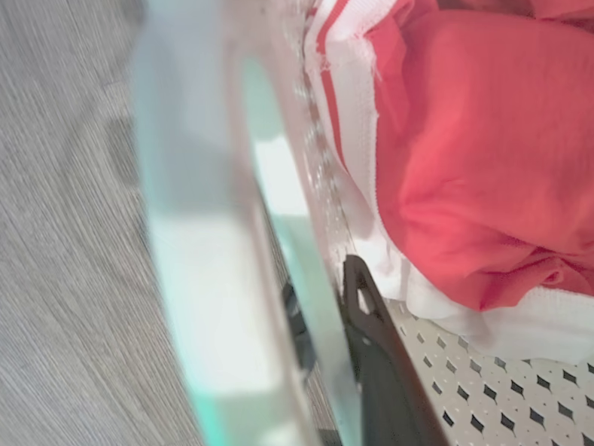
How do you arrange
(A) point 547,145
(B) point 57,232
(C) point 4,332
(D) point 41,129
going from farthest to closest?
1. (C) point 4,332
2. (B) point 57,232
3. (D) point 41,129
4. (A) point 547,145

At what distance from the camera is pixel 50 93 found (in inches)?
10.43

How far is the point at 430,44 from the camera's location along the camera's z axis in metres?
0.109

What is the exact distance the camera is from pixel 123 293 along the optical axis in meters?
0.319

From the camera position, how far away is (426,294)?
0.159 m

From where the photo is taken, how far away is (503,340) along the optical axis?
0.163 m

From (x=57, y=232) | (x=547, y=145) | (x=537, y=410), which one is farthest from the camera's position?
(x=57, y=232)

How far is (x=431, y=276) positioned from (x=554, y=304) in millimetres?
65

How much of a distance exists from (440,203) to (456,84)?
0.039 m

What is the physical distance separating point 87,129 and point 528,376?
1.019 feet

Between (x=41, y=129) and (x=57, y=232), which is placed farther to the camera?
(x=57, y=232)

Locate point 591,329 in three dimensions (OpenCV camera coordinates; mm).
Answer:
(136, 50, 154)

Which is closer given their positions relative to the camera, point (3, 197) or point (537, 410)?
point (537, 410)

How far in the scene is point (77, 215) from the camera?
11.62 inches

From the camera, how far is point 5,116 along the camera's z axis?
27.0 centimetres

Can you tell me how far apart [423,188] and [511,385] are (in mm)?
114

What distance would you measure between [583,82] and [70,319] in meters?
0.377

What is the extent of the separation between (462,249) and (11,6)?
0.306 meters

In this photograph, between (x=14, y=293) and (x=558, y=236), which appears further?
(x=14, y=293)

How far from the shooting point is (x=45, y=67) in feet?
0.849

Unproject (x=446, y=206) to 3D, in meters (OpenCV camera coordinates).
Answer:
(0.052, -0.006, 0.123)

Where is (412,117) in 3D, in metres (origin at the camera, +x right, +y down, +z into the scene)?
(0.037, -0.034, 0.115)

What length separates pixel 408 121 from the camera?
0.116 m
